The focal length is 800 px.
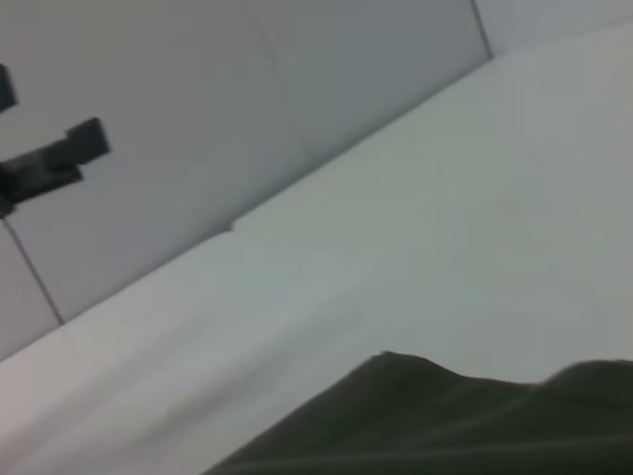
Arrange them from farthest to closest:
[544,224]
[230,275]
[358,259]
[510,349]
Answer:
[230,275] > [358,259] > [544,224] > [510,349]

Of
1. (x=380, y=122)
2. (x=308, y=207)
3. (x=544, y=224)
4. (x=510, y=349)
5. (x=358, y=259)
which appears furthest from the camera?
(x=380, y=122)

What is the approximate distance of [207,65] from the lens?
0.97 metres

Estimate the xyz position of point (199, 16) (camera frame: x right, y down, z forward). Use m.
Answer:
(-0.140, -0.266, 0.965)

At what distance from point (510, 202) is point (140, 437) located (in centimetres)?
32.1

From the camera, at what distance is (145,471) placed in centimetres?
45.8

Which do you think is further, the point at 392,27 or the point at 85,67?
the point at 392,27

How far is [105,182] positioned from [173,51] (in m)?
0.18

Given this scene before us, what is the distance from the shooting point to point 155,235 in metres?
0.93

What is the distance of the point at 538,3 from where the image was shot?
46.31 inches

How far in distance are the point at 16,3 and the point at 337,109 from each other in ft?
1.42

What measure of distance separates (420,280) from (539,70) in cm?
60.2

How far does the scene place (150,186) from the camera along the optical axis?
0.92m

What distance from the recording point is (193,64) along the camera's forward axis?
95.9 centimetres

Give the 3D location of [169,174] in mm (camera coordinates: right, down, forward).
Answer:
(-171, -73, 939)

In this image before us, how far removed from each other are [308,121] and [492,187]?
0.44 meters

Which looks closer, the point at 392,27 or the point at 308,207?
the point at 308,207

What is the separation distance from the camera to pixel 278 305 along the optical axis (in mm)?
625

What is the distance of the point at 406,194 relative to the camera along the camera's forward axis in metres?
0.77

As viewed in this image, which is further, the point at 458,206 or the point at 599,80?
the point at 599,80

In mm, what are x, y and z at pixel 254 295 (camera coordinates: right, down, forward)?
(-52, 48, 678)

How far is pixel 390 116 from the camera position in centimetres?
115.9

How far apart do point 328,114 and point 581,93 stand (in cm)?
36.1
